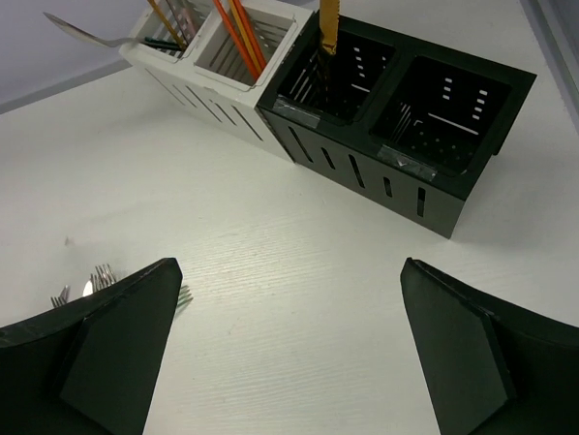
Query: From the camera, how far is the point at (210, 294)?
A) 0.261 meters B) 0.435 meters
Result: B) 0.435 meters
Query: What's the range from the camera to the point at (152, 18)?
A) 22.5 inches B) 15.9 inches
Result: B) 15.9 inches
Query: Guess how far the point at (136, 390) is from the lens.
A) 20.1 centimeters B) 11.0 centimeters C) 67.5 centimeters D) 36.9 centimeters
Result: B) 11.0 centimeters
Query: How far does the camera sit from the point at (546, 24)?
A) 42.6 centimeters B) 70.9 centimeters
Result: A) 42.6 centimeters
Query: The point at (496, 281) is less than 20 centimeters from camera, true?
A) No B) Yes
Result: A) No
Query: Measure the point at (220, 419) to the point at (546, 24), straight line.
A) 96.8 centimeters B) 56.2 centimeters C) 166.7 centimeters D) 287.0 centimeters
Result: B) 56.2 centimeters
